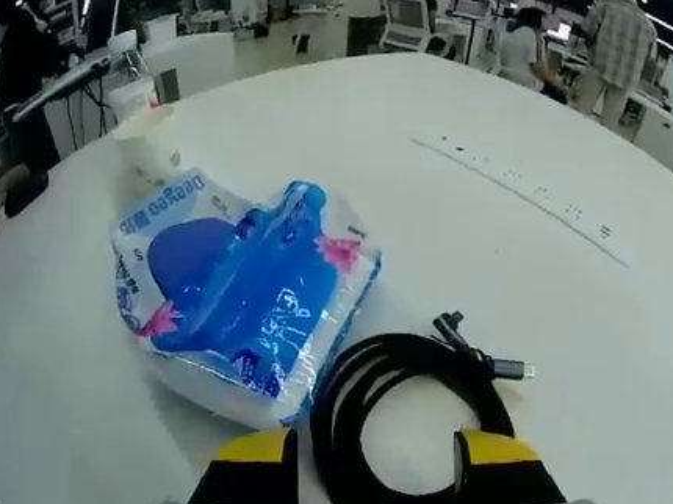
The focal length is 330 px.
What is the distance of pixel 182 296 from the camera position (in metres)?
0.178

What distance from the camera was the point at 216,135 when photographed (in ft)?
1.362

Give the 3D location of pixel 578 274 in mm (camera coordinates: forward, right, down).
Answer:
(226, 204, 14)

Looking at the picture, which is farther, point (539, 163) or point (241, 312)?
point (539, 163)

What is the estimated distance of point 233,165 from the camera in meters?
0.348

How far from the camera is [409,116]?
0.453m

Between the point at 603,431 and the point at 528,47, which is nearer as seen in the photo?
the point at 603,431

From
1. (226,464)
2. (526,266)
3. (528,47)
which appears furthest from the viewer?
(528,47)

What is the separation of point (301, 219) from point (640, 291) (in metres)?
0.307

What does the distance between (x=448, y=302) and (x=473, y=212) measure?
115 millimetres

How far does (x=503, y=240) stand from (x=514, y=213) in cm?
5.0

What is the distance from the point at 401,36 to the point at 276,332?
315.9cm

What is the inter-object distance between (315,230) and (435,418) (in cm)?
12.6

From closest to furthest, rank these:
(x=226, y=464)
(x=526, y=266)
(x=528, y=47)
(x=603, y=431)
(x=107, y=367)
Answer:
(x=226, y=464) → (x=603, y=431) → (x=107, y=367) → (x=526, y=266) → (x=528, y=47)

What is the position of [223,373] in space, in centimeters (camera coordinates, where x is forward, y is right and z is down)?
(12.5, -4.8, 4.9)

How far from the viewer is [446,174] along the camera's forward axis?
0.330 m

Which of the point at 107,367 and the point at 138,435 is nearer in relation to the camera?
the point at 138,435

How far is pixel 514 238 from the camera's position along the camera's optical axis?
0.844 ft

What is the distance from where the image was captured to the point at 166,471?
0.426 feet

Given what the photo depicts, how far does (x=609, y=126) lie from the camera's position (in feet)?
5.695

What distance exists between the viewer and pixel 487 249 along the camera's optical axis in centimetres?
24.7

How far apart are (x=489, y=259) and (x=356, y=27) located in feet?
12.241

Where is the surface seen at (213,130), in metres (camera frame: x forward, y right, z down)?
(0.428, -0.177, -0.175)
